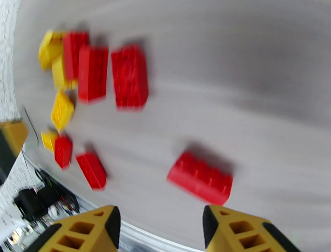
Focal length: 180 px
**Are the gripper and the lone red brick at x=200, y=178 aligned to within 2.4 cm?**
No.

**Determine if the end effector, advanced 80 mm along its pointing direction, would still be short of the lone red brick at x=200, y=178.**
No.

